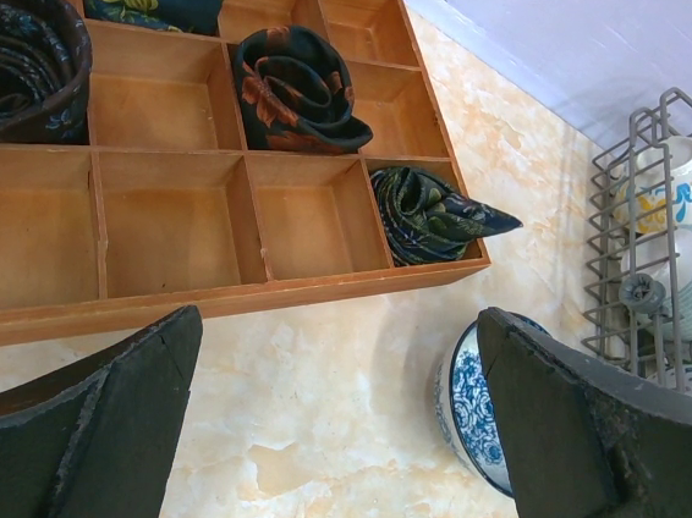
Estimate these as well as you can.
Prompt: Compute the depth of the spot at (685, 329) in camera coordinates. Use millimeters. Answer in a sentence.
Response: The spot at (685, 329) is at a depth of 408 mm.

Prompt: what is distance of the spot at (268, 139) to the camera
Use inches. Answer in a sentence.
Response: Seen from the camera, the spot at (268, 139) lies at a depth of 11.5 in.

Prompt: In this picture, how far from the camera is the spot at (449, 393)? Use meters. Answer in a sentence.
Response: The camera is separated from the spot at (449, 393) by 0.287 m.

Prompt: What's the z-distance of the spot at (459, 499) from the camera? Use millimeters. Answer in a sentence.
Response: From the viewpoint of this photo, the spot at (459, 499) is 329 mm away.

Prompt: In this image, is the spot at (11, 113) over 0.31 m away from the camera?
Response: No

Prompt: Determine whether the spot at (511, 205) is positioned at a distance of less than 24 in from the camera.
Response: Yes

